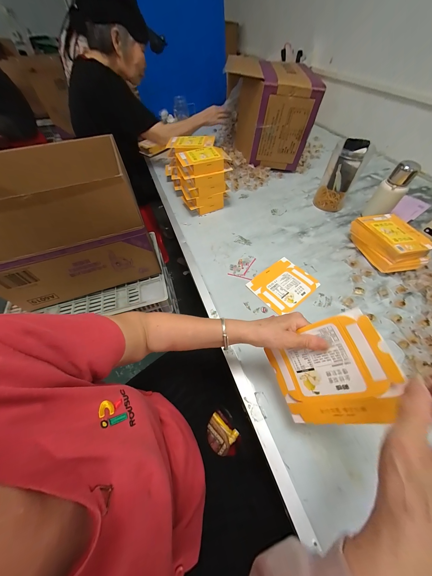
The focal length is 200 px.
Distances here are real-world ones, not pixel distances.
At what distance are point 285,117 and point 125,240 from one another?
76.1cm

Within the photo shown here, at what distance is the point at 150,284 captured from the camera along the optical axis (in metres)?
0.86

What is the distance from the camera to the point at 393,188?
613 mm

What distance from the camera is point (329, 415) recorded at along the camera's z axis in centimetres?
28.3

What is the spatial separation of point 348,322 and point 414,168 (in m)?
0.65

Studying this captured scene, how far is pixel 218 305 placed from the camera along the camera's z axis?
1.773ft

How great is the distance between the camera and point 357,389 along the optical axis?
0.25 metres

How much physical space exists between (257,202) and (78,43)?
1.23 meters

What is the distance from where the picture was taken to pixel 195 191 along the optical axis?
68.5 centimetres

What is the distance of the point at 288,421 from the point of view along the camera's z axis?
1.244 ft

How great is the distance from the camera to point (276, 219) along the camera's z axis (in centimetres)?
73.9

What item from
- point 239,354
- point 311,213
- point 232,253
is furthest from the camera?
point 311,213

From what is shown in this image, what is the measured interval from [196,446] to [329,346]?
302 mm

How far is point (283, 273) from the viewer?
0.58 metres

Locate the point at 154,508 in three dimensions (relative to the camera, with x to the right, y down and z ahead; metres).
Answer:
(-0.066, 0.238, 0.211)

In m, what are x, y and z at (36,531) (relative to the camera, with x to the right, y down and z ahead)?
(-0.121, 0.165, 0.132)

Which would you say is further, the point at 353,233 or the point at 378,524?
the point at 353,233

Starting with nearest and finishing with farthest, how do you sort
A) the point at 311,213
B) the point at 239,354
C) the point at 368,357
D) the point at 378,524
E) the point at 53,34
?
1. the point at 378,524
2. the point at 368,357
3. the point at 239,354
4. the point at 311,213
5. the point at 53,34

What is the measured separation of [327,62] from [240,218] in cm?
123.4

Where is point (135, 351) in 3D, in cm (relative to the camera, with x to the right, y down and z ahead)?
(-13.7, 10.7, 33.3)

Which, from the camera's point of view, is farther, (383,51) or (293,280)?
(383,51)

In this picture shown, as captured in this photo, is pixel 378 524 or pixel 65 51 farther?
pixel 65 51

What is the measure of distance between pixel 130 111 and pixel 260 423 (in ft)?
3.33
